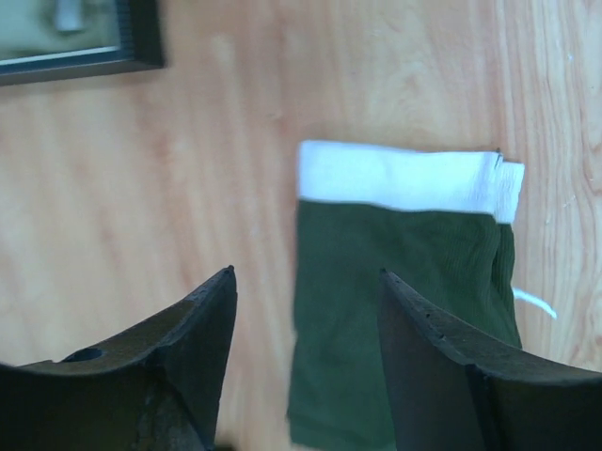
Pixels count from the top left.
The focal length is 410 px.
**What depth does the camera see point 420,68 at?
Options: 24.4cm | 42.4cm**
24.4cm

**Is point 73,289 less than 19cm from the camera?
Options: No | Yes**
No

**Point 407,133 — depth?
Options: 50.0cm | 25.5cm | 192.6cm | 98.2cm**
25.5cm

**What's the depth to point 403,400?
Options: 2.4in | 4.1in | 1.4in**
4.1in

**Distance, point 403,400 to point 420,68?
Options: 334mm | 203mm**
203mm

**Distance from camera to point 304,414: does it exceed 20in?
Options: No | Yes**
No

